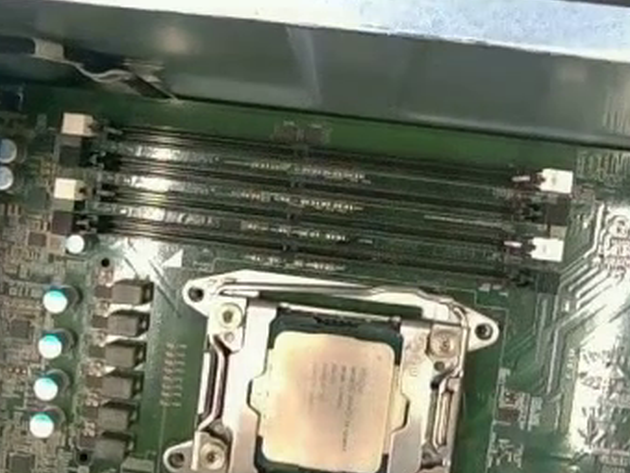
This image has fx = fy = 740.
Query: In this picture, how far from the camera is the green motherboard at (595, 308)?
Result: around 24.1cm
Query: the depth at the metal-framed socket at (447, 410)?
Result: around 23.7cm
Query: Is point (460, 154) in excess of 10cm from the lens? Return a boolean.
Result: true
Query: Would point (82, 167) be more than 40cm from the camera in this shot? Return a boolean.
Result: false
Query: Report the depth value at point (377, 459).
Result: around 23.6cm
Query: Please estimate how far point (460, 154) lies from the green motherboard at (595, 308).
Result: around 6.7cm
